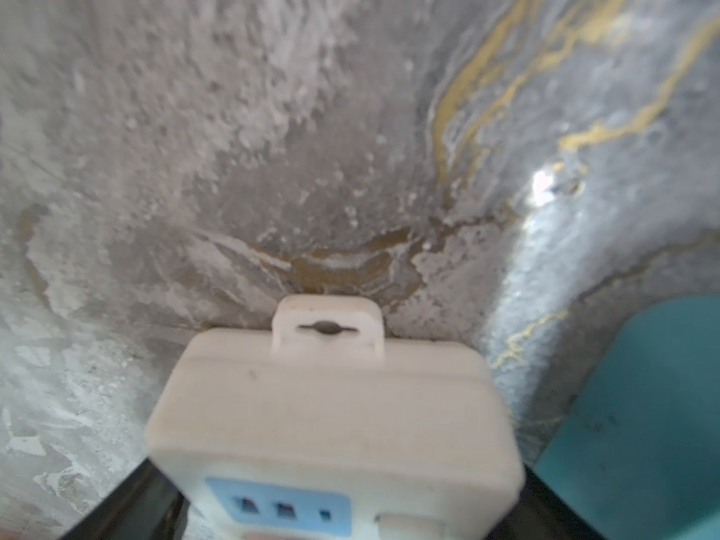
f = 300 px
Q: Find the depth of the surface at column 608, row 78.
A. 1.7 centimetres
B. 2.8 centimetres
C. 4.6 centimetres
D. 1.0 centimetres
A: C
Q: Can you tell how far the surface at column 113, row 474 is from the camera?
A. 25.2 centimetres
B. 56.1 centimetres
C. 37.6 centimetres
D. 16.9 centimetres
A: D
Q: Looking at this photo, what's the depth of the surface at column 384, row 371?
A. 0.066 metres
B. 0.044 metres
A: A
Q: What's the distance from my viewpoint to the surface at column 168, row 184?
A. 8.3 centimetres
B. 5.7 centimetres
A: B
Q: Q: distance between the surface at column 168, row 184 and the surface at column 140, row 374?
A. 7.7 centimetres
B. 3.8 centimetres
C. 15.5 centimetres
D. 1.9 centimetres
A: A
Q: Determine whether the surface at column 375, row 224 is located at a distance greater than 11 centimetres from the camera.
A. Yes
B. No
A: B
